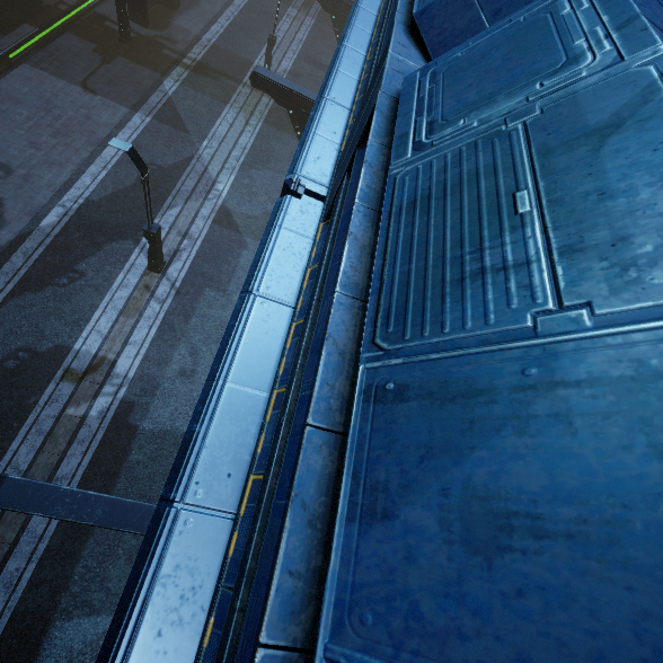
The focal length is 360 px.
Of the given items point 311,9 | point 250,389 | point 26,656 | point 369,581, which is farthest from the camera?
point 311,9

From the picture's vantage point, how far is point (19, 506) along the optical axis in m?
7.03

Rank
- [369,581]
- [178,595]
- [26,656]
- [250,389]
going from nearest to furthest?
[369,581] < [178,595] < [250,389] < [26,656]

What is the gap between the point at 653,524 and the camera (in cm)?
55

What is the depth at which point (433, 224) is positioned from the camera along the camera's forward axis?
1.23m

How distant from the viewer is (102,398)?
12.8 metres

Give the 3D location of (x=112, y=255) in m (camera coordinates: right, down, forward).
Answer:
(-9.15, -3.17, 15.44)

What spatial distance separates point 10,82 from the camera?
17.8 meters

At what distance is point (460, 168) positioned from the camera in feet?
4.33

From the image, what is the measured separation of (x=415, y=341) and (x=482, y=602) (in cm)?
60

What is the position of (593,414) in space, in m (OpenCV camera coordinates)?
(0.51, 0.16, 0.68)

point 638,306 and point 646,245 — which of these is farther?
point 646,245

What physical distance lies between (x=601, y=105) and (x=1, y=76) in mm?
27998

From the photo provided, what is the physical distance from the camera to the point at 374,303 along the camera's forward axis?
1.18 m

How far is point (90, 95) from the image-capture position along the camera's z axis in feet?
62.9

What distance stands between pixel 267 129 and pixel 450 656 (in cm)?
2600

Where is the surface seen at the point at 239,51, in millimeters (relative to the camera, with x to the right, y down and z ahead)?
(-6302, -19309, 25590)

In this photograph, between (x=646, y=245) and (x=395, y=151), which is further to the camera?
(x=395, y=151)

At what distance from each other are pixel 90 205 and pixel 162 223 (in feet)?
9.53

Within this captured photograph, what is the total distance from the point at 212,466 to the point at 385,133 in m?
2.08

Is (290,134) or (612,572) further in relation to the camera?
(290,134)

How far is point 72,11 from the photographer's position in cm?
2293

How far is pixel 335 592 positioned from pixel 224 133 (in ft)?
80.4
